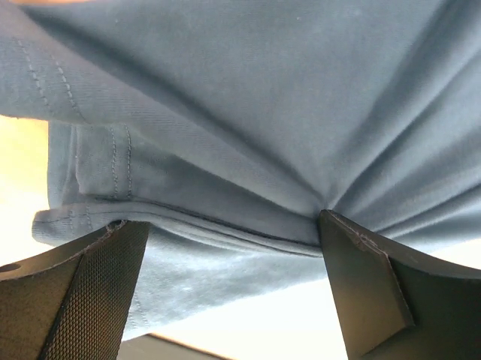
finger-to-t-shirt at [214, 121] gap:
0.051 metres
